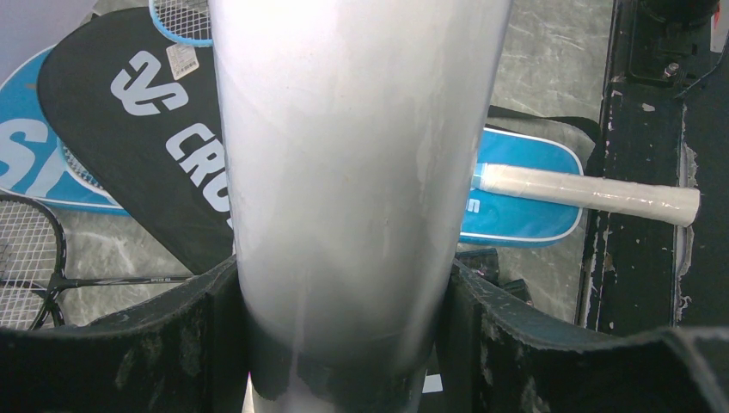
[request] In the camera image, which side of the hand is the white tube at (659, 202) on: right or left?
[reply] Right
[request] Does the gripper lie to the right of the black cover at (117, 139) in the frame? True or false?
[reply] True
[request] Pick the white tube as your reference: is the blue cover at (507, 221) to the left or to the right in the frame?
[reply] Left
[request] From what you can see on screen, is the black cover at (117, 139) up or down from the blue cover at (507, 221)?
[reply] Up
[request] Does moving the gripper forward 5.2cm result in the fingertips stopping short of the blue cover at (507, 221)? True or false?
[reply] True
